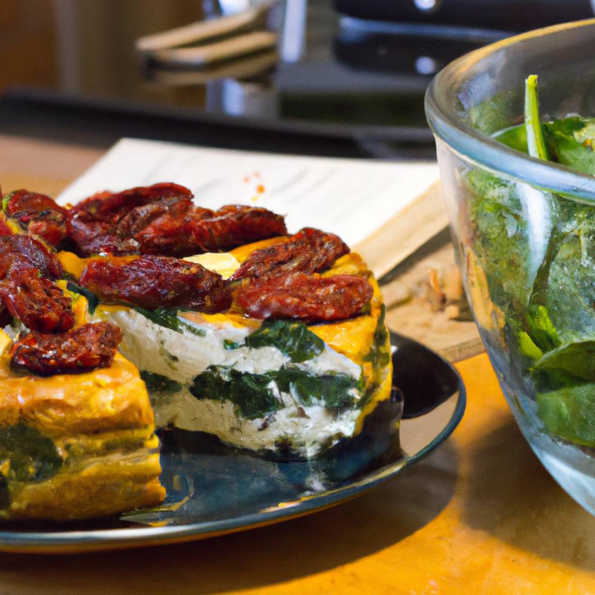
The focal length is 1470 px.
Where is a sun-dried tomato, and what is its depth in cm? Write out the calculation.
Location: (157, 282)
Edges: (82, 274), (228, 292)
Apparent size = √((228 - 82)² + (292 - 274)²) = 147 px
Physical size ≈ 4.7 cm
Distance = focal length × physical size / apparent size = 1470 × 4.7 / 147 = 47.0 cm
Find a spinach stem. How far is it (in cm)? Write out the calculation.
Location: (534, 121)
Edges: (529, 76), (538, 158)
Apparent size = √((538 - 529)² + (158 - 76)²) = 82 px
Physical size ≈ 2.5 cm
Distance = focal length × physical size / apparent size = 1470 × 2.5 / 82 = 44.8 cm
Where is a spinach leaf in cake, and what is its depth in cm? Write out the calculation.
Location: (283, 339)
Edges: (225, 341), (323, 343)
Apparent size = √((323 - 225)² + (343 - 341)²) = 98 px
Physical size ≈ 3.1 cm
Distance = focal length × physical size / apparent size = 1470 × 3.1 / 98 = 46.5 cm
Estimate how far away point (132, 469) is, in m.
0.443
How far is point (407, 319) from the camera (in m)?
0.608
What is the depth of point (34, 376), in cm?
43.6
